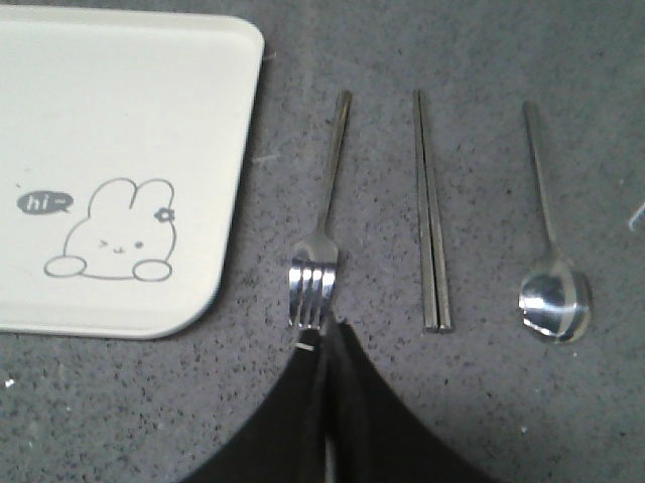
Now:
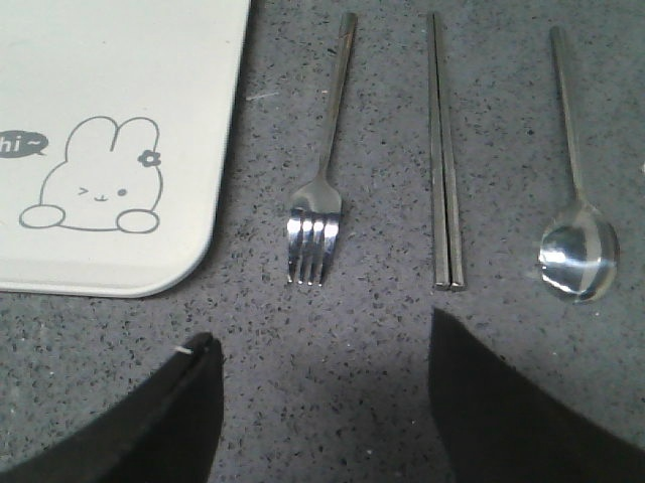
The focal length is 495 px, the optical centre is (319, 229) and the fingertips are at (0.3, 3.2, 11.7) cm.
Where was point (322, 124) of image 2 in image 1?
[320, 185]
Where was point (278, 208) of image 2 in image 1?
[280, 258]
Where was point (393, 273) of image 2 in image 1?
[386, 316]
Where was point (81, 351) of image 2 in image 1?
[96, 388]
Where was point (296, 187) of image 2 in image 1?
[297, 240]
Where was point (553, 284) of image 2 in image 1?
[534, 327]
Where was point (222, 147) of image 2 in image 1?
[230, 205]
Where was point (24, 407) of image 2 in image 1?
[41, 440]
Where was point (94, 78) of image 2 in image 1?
[116, 145]
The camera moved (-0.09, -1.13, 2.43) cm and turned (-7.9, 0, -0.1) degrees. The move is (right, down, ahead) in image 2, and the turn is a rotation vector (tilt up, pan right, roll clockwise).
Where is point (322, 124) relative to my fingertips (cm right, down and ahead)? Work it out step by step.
In image 1: (320, 185)
Lens distortion: small
Without the rotation = (320, 185) rotated by (7.9, 0, 0.1) degrees = (320, 115)
Parallax in y = 115 - 124 = -9 px, too small to triangulate
Estimated depth ≈ 27.7 cm
Right of the camera = (x - centre x) * depth / focal length = (322 - 319) * 27.7 / 495 = 0.2 cm
Down from the camera = (y - centre y) * depth / focal length = (124 - 229) * 27.7 / 495 = -5.9 cm
Offset = (right, down, depth) - fingertips = (0.2, -5.9, 27.7) - (0.3, 3.2, 11.7) = (-0.1, -9.1, 16.0) cm
Is that point where the fingertips would close? no
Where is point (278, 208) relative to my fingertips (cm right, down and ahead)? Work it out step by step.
In image 1: (280, 258)
Lens distortion: small
Without the rotation = (280, 258) rotated by (7.9, 0, 0.1) degrees = (280, 190)
Parallax in y = 190 - 208 = -18 px
Pixels from centre = 190 - 229 = -39 px
Depth = (focal length * move down - pixels from centre * move ahead) / parallax = (495 * (-1.13) - (-39) * 2.43) / (-18) = (-559.35 - (-94.77)) / (-18) = -464.58 / (-18) = 25.8 cm
Right of the camera = (x - centre x) * depth / focal length = (278 - 319) * 25.8 / 495 = -2.1 cm
Down from the camera = (y - centre y) * depth / focal length = (208 - 229) * 25.8 / 495 = -1.1 cm
Offset = (right, down, depth) - fingertips = (-2.1, -1.1, 25.8) - (0.3, 3.2, 11.7) = (-2.4, -4.3, 14.1) cm
Is that point where the fingertips would close? no
